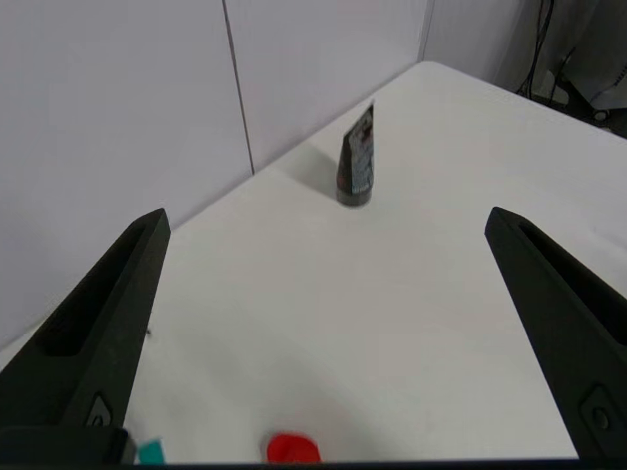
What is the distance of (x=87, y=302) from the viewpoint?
0.084 meters

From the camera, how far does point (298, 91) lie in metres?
0.609

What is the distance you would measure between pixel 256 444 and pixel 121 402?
1.139ft

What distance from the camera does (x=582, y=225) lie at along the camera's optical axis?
1.778 feet

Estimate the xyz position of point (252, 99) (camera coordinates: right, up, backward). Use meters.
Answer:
(-0.080, 0.176, -0.548)

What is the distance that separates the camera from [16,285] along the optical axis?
431 mm

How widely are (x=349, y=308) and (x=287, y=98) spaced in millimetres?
310

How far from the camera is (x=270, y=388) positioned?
0.423m

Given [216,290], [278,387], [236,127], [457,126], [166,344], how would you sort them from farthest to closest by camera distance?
[457,126] → [236,127] → [216,290] → [166,344] → [278,387]

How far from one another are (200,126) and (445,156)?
0.359 metres

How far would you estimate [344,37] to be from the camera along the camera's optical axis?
0.621m

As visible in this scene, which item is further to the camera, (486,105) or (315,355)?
(486,105)

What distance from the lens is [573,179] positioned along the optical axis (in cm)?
59.5

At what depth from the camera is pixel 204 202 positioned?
1.902 feet

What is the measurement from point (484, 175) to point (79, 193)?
1.708 feet

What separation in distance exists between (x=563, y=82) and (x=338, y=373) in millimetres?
1776

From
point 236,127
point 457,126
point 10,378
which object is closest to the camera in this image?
point 10,378

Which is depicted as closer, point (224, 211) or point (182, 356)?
point (182, 356)

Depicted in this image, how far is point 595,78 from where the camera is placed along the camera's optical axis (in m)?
1.610

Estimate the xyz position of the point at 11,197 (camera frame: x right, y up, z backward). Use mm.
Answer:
(-282, 35, -382)

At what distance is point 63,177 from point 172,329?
0.196 meters

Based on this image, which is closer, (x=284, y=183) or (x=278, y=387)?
(x=278, y=387)

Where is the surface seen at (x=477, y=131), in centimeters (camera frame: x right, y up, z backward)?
(25.7, 16.2, -66.9)
